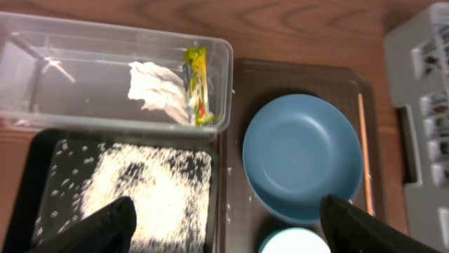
**Question:** Is the black tray @ (35,189) on the left or right of the gripper as seen in the photo?
**Answer:** Left

**Question:** In gripper-forward terms, how far away is the blue plate @ (303,162) from the tips?
**Answer:** Roughly 26.3 cm

**Question:** What is the remaining forward travel for the fingers to reach the black tray @ (35,189)?
**Answer:** Roughly 17.8 cm

**Question:** Which way is the blue plate @ (303,162), left or right of the gripper jaws?
**Answer:** Right

